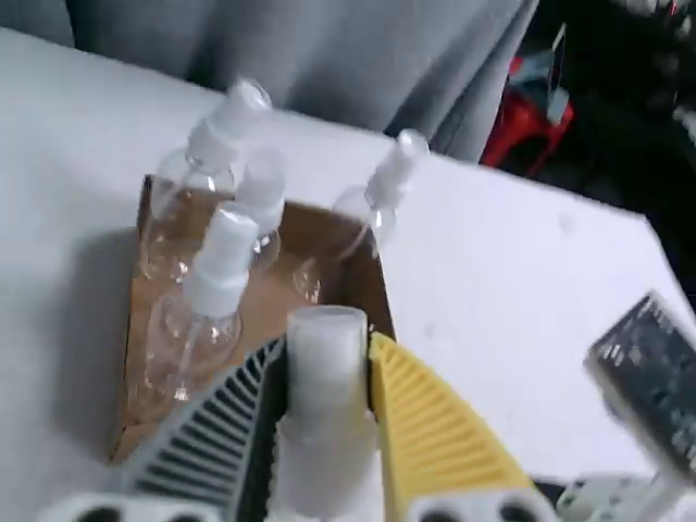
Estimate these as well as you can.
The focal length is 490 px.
i need the depth for the grey cloth at (359, 56)

roughly 18.1 inches

Find the distance between the surface at (253, 154) and the camera.

roughly 17.2 inches

Compute the depth of the surface at (108, 252) in camera coordinates.

roughly 12.9 inches

how far away is the surface at (170, 40) from the camera in this shot

roughly 17.1 inches

For this image, is the surface at (83, 106) less than 30 inches away from the camera? (yes/no)

yes

What's the camera's distance to the surface at (273, 121)?

roughly 18.7 inches

Let me know the depth of the surface at (437, 84).

roughly 20.0 inches

